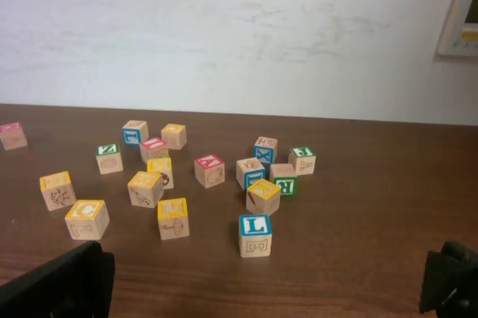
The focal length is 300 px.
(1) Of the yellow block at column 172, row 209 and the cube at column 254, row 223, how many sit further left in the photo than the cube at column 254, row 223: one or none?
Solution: one
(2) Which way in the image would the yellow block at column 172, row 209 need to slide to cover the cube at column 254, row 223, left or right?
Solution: right
